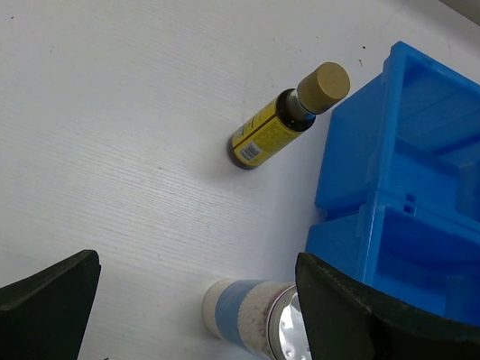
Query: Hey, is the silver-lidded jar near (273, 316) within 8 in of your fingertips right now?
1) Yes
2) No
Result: 1)
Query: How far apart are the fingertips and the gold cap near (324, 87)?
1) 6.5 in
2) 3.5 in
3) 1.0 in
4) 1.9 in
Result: 1)
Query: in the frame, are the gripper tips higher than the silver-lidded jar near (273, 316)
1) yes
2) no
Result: 1)
